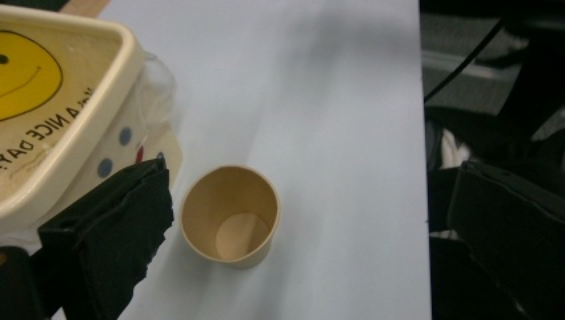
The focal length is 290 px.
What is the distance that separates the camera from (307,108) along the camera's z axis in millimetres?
360

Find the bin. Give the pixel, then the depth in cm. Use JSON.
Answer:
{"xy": [60, 120], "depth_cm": 29.2}

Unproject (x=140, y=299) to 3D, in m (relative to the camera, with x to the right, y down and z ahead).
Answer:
(-0.125, 0.122, 0.252)

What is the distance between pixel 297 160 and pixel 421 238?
14.6 centimetres

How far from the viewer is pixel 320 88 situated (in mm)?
377

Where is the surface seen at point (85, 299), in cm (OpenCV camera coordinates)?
(-4.0, 2.9, 5.9)

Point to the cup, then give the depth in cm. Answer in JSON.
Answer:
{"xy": [229, 216], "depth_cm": 28.7}

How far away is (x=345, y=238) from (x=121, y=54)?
0.240 meters

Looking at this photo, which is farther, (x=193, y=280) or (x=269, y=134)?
(x=269, y=134)

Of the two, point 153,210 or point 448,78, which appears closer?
point 153,210

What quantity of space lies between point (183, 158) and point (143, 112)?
0.342 ft

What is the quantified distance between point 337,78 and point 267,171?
0.550 feet

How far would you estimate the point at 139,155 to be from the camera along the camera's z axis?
0.233 meters

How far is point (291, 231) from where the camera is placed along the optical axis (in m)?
0.283

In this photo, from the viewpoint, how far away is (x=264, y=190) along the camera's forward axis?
0.234m

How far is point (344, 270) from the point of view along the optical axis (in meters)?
0.264

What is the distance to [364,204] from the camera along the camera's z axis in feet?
0.972

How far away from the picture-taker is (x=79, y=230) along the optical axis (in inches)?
2.25
